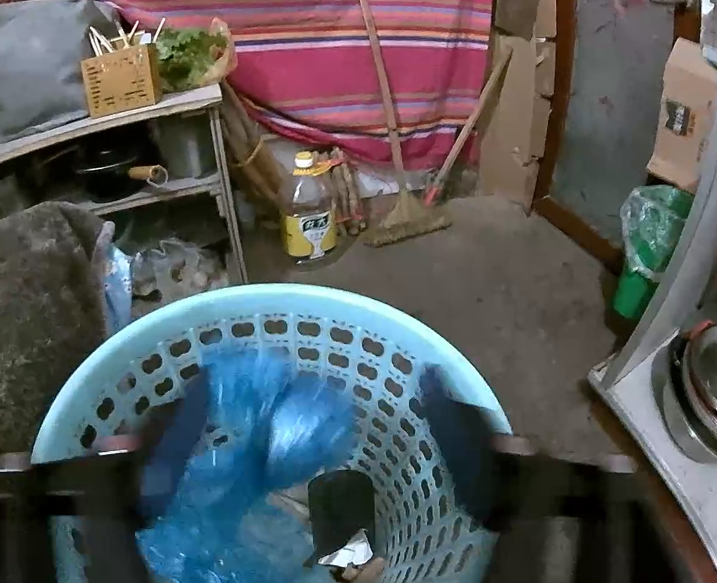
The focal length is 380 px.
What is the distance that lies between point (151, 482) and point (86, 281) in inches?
14.27

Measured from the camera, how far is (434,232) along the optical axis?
1.29 meters

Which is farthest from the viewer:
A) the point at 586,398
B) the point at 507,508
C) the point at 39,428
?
the point at 586,398

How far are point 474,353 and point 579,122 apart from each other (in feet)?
3.04

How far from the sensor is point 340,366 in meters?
0.28

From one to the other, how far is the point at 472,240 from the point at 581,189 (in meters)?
0.49

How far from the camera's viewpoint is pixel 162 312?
0.22m

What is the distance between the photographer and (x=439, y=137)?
131.9 centimetres

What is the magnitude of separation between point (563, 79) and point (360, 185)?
0.87m

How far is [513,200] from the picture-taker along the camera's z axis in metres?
1.49

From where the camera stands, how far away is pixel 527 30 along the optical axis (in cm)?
108.8

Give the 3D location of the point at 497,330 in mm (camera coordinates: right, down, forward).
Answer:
(368, 106, 957)

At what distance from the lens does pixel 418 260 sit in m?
1.17

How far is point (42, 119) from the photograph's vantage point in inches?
21.82

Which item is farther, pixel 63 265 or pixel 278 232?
pixel 278 232

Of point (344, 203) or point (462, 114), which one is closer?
point (344, 203)

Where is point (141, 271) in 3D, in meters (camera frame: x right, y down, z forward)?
(-0.551, -0.045, 0.858)

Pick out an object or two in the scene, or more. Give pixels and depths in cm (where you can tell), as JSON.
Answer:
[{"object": "light blue plastic basket", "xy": [288, 305], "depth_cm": 25.4}, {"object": "broom", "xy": [405, 216], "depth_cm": 126.7}, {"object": "black ribbed cup", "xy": [341, 506]}, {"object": "green bin", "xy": [646, 247]}, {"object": "blue plastic bag", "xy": [245, 481]}, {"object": "oil bottle", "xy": [310, 216], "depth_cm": 101.3}]
